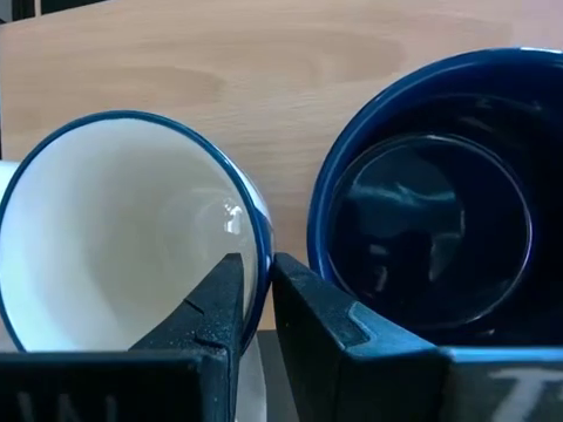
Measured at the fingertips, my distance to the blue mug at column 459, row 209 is 11.1 centimeters.
